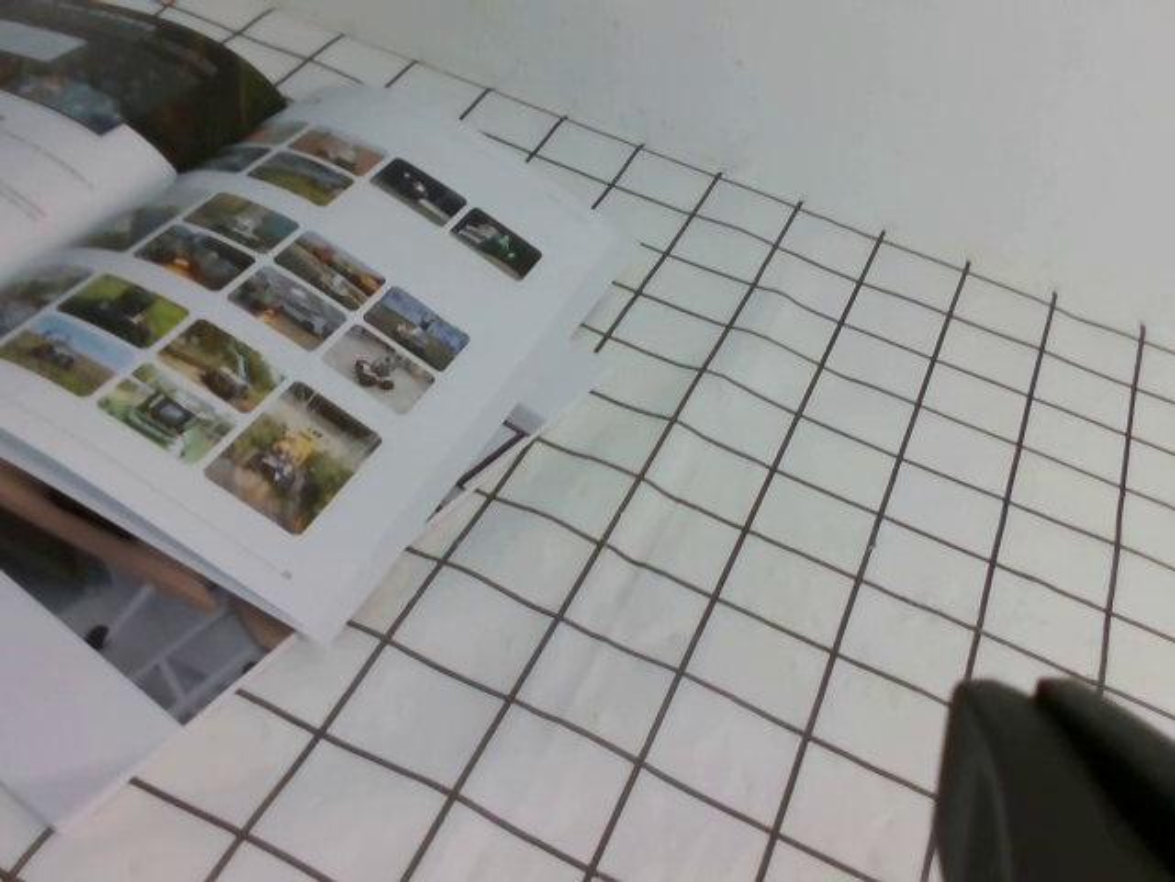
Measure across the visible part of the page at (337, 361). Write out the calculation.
Real size ≈ 18.1 cm
Endpoints: (142, 208), (468, 464)
Apparent size = √((468 − 142)² + (464 − 208)²) = 415 px
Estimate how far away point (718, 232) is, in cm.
59.6
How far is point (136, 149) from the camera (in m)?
0.541
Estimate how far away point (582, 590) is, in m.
0.418
